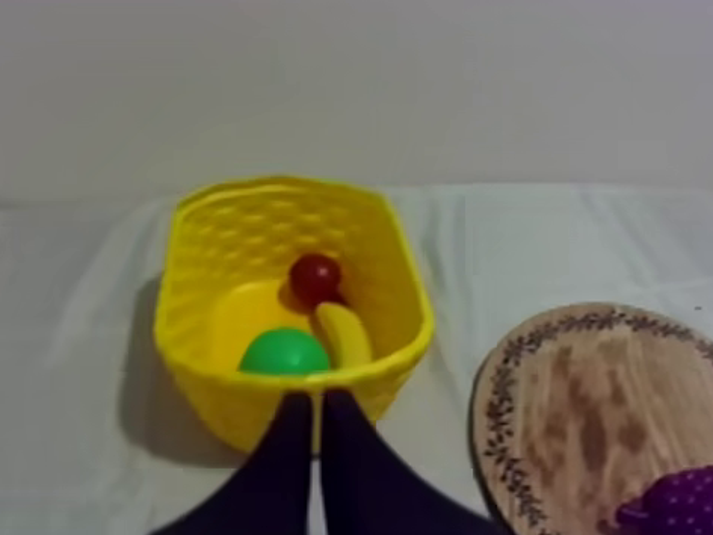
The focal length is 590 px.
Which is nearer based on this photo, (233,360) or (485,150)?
(233,360)

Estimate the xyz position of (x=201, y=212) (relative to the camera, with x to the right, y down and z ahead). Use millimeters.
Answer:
(-135, -49, 498)

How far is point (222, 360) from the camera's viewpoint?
0.491 m

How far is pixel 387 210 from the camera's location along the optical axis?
0.484m

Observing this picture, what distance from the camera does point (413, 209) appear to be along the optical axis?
26.96 inches

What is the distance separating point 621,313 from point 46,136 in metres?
0.676

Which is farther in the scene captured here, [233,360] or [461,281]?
[461,281]

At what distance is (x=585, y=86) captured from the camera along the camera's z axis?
68.0 centimetres

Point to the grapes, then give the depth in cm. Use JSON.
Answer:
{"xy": [685, 507], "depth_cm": 35.0}

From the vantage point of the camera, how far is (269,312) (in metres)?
0.537

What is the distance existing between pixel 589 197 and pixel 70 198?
0.675 meters

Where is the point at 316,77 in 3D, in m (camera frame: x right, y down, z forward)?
(-0.043, -0.215, 0.638)

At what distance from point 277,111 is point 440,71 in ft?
0.641

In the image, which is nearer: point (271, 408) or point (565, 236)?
point (271, 408)

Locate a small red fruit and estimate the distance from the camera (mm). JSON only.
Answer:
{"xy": [314, 275], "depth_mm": 530}

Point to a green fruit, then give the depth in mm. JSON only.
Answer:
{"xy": [283, 352], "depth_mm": 427}

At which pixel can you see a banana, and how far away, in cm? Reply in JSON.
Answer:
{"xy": [343, 336], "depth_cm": 47.8}

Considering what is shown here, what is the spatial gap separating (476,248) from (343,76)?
243 millimetres

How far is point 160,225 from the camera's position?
2.099 feet

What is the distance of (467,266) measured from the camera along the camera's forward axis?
60.6 centimetres

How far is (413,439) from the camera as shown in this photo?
17.28 inches
